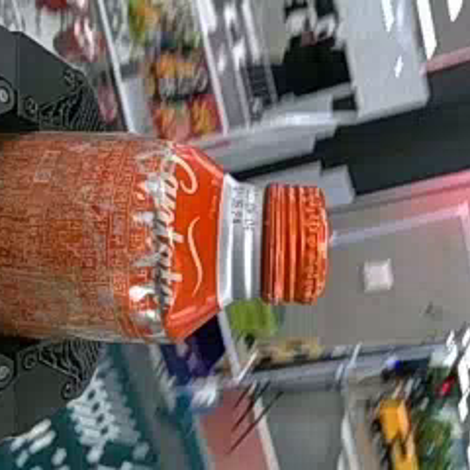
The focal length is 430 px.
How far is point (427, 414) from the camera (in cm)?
379.9
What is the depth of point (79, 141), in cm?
13.5
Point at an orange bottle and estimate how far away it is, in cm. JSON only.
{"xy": [91, 235], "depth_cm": 12.1}
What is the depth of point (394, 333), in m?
2.112
